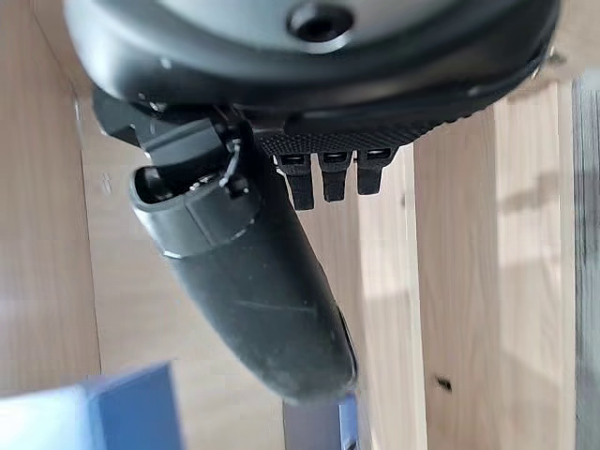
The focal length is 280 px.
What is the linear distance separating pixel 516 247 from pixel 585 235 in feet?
0.365

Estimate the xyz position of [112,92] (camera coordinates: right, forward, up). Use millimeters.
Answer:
(-32, 49, 24)

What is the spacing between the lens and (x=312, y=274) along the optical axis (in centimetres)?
7.0

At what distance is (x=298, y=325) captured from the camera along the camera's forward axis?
6.9 cm

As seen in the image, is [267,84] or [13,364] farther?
[13,364]

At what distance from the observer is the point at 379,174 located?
0.454ft

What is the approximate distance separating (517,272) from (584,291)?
4.14 inches

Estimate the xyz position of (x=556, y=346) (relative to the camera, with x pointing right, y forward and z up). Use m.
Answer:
(0.479, 0.525, -0.209)

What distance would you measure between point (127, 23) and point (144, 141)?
0.065 feet

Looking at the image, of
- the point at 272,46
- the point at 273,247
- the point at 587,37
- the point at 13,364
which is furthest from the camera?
the point at 587,37

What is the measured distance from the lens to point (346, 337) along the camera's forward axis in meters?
0.086

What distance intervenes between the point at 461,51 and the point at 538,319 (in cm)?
69.2

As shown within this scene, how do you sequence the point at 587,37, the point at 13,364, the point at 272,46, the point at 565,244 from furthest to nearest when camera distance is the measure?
the point at 565,244 > the point at 587,37 > the point at 13,364 > the point at 272,46

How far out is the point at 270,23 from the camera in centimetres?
3.8

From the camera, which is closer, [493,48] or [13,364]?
[493,48]

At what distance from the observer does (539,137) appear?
51.9 centimetres

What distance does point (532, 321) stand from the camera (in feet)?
1.814

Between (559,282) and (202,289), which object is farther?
(559,282)

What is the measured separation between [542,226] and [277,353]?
64.7 centimetres

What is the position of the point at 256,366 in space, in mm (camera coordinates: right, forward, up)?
(-11, 74, -35)

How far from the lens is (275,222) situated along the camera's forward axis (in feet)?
0.200

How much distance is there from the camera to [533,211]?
1.758 ft

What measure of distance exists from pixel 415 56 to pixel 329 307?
57 millimetres
